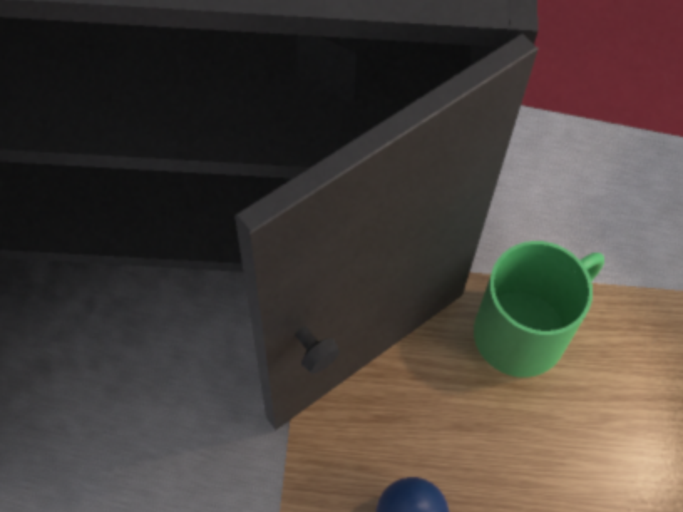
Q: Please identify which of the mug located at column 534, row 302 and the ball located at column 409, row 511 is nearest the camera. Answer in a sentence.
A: Of the mug located at column 534, row 302 and the ball located at column 409, row 511, the lower depth value goes to the ball.
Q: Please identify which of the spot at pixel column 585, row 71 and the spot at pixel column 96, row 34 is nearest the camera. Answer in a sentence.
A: Of the spot at pixel column 585, row 71 and the spot at pixel column 96, row 34, the lower depth value goes to the spot at pixel column 96, row 34.
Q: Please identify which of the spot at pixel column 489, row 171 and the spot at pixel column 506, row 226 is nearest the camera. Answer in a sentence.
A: Of the spot at pixel column 489, row 171 and the spot at pixel column 506, row 226, the lower depth value goes to the spot at pixel column 489, row 171.
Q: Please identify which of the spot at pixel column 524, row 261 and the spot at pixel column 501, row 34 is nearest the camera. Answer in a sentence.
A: Of the spot at pixel column 524, row 261 and the spot at pixel column 501, row 34, the lower depth value goes to the spot at pixel column 501, row 34.
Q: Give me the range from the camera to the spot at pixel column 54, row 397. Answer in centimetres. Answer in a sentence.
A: In camera coordinates, the spot at pixel column 54, row 397 has a depth of 85.7 cm.
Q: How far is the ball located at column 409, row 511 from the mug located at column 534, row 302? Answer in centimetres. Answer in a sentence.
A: The segment joining the ball located at column 409, row 511 and the mug located at column 534, row 302 has a length of 23.5 cm.
